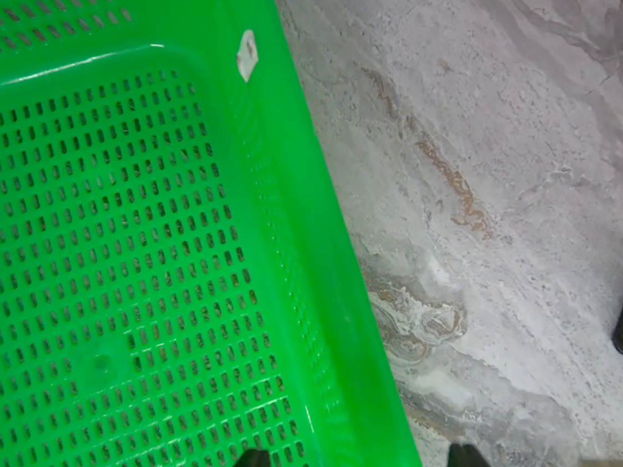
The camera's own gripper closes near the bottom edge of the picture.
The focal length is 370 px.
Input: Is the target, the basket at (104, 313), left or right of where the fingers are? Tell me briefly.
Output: Going by the photo, left.
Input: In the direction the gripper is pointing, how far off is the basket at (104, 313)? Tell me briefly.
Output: 9.6 cm in the pointing direction.
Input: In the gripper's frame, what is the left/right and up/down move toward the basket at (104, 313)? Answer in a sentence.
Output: Shift 13.2 cm to the left and 2.7 cm down.
